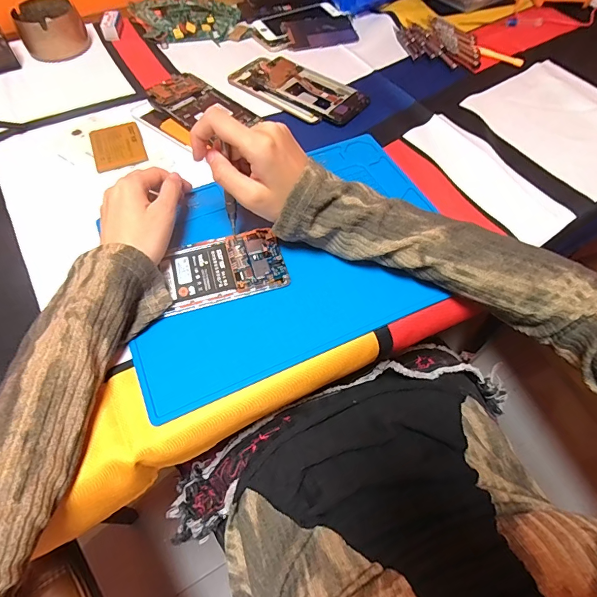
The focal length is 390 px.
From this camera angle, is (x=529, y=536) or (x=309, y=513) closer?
(x=529, y=536)

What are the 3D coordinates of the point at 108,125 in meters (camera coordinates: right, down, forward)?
(-0.228, -0.207, 0.469)

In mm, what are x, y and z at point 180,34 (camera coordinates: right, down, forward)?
(-176, -395, 584)

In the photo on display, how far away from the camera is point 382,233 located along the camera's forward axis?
1.071 ft

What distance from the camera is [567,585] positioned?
196mm

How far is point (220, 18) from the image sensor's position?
608mm

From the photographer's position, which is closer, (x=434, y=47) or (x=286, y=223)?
(x=286, y=223)

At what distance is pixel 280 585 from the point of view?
30.1cm

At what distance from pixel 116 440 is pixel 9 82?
53.6 cm

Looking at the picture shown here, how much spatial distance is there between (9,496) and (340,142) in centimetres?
43.9

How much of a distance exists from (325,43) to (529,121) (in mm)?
311

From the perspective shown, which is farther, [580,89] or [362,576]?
[580,89]

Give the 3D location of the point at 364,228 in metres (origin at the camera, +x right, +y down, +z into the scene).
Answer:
(0.055, -0.059, 0.329)

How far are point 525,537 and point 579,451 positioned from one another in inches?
39.65

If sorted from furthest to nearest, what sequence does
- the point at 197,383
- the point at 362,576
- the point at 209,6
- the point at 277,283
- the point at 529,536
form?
the point at 209,6 → the point at 277,283 → the point at 197,383 → the point at 362,576 → the point at 529,536

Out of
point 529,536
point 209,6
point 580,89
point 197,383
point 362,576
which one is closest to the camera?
point 529,536

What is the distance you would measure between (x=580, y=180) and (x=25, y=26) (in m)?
0.73

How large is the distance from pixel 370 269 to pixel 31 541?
0.31 meters

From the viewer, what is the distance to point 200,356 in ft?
1.07

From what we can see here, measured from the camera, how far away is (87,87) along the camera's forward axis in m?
0.53

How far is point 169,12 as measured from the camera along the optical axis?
60.3 centimetres

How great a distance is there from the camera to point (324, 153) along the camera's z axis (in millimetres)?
455

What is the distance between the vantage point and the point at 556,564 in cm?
20.6
